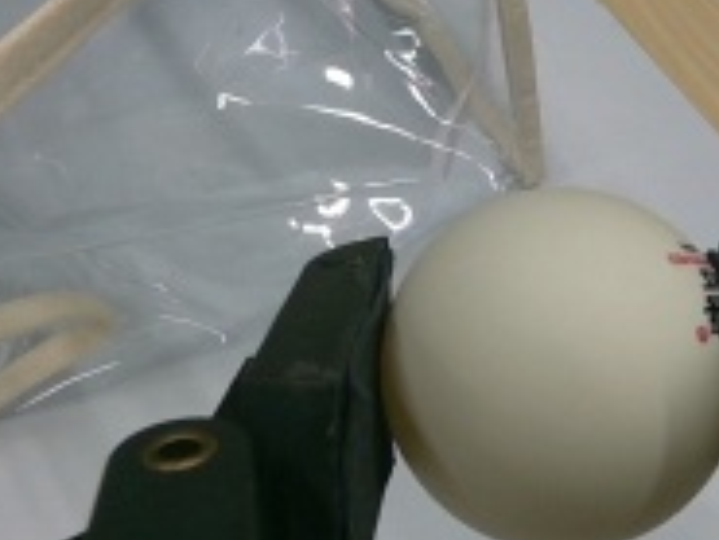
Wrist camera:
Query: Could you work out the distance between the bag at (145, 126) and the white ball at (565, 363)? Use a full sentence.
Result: Between the bag at (145, 126) and the white ball at (565, 363), the distance is 31.4 centimeters.
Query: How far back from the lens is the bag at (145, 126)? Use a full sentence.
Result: In this image, the depth of the bag at (145, 126) is roughly 36.6 centimeters.
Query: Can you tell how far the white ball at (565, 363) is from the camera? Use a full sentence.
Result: The z-distance from the camera to the white ball at (565, 363) is 7.9 centimeters.
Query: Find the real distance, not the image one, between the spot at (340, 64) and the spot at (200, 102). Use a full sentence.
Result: The segment joining the spot at (340, 64) and the spot at (200, 102) has a length of 6.5 centimeters.
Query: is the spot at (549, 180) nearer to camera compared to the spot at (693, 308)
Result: no
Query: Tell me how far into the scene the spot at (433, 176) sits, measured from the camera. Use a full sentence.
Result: The distance from the camera to the spot at (433, 176) is 36.6 centimeters.
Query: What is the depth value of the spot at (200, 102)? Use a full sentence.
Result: The spot at (200, 102) lies at roughly 37.4 centimeters from the camera.
